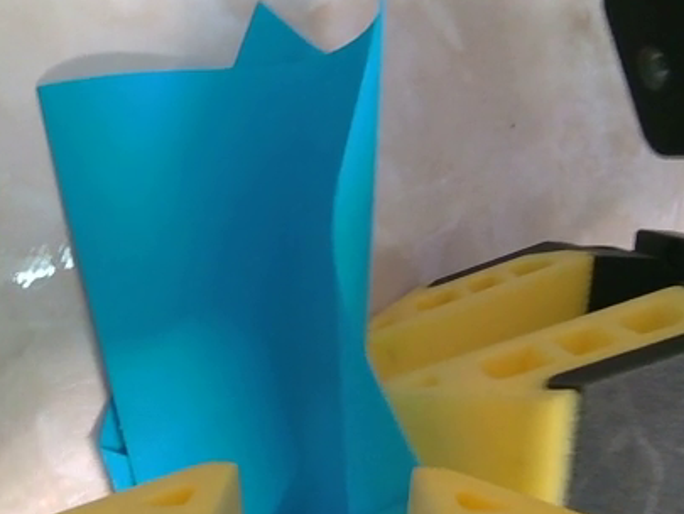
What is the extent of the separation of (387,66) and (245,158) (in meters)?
0.053

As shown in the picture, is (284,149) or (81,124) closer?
(81,124)

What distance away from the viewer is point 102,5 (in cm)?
11.4

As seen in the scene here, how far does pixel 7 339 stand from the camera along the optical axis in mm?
103

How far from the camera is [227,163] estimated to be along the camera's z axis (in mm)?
130

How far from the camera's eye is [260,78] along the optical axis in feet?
0.444

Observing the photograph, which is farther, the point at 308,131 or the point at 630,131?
the point at 630,131

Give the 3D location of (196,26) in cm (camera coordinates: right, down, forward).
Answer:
(-2.8, -4.5, 12.8)

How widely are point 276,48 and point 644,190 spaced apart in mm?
195

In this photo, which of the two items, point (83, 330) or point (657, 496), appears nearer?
point (657, 496)

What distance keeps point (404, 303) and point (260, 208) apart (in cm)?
4.1

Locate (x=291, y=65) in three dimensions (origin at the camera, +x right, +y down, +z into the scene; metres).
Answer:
(-0.011, -0.041, 0.141)

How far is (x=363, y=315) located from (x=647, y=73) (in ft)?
0.251

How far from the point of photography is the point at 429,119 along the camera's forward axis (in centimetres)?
17.8

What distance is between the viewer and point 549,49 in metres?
0.223

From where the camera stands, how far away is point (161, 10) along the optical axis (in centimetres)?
12.2

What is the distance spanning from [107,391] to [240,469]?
34 millimetres

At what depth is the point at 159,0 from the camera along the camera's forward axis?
12.2cm

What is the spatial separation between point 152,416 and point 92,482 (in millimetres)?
15

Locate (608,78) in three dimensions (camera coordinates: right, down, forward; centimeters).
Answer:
(10.1, -6.8, 25.4)

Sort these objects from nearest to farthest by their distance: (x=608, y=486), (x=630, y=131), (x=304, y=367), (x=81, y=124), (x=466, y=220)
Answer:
(x=608, y=486), (x=81, y=124), (x=304, y=367), (x=466, y=220), (x=630, y=131)

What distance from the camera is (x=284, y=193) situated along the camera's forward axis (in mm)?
140

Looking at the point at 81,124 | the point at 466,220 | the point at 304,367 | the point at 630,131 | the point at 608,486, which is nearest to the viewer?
the point at 608,486
